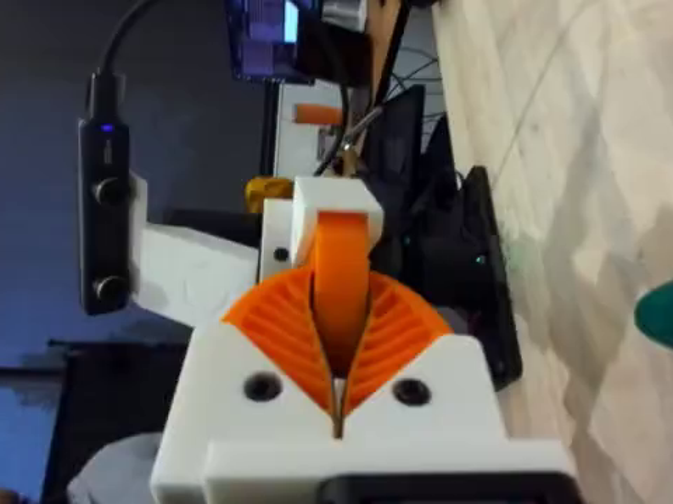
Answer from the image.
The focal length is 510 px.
viewer distance to the wedge at (341, 286) = 15 centimeters
point (65, 368) distance to camera = 129 centimeters
foreground pick, point (100, 352) vs point (662, 227) = Point (662, 227)
farther target (point (192, 114), point (668, 139)) = Point (192, 114)
d_depth(point (246, 147), point (641, 160)) = 145 centimeters
